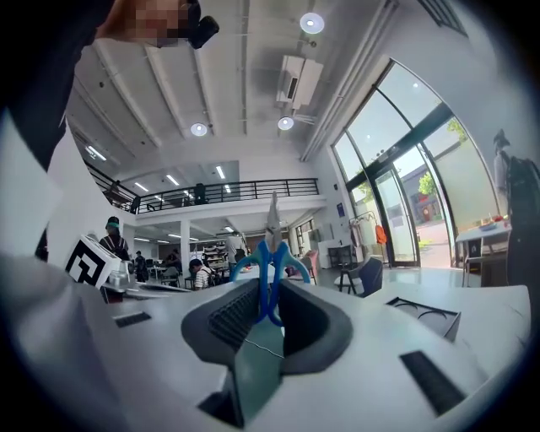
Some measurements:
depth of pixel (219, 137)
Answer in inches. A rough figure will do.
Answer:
197
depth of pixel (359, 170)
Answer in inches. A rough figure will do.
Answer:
130
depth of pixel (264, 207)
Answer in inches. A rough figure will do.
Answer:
160
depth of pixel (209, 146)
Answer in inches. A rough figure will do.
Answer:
193
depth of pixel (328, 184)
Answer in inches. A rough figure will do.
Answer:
174
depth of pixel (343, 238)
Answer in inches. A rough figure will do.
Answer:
152
